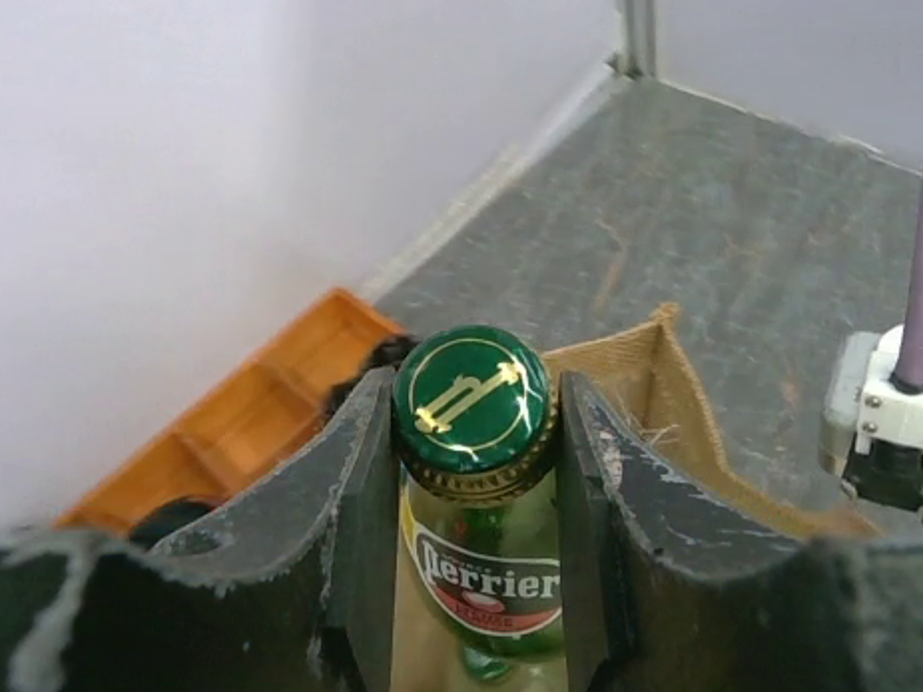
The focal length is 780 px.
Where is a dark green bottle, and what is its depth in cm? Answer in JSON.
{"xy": [473, 397], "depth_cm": 12.1}
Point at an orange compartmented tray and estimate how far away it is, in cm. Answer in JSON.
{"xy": [262, 413], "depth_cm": 63.5}
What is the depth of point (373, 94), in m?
0.62
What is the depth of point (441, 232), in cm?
74.2
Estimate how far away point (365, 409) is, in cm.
11.6
